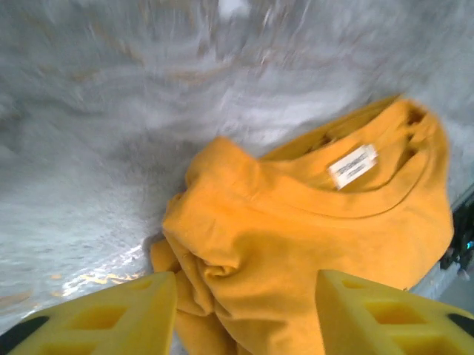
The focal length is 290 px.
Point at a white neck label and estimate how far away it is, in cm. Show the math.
Pixel: (358, 162)
Edges: (347, 154), (361, 175)
Size in the image = √((361 - 347)² + (175 - 154)²) = 25 px
Actual size ≈ 1.8 cm
Distance = focal length · actual size / size in the image = 290 · 1.8 / 25 = 20.9 cm
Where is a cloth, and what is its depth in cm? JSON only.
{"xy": [252, 229], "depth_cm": 15.5}
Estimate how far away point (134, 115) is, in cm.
14.7
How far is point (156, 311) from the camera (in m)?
0.075
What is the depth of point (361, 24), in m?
0.231
